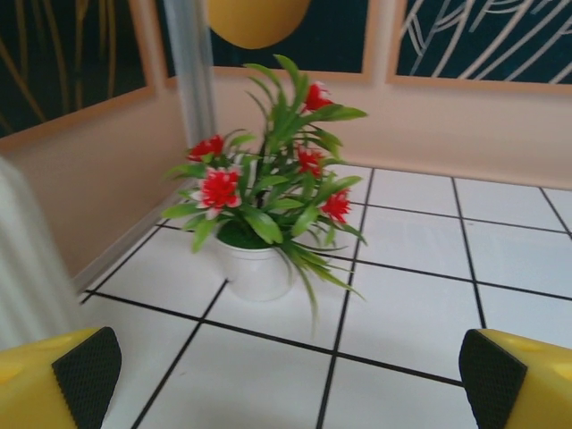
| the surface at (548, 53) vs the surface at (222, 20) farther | surface at (222, 20) |
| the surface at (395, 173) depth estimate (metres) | 0.462 |
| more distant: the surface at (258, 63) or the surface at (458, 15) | surface at (258, 63) |
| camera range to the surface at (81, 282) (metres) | 0.295 |
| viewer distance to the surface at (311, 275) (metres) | 0.301 |
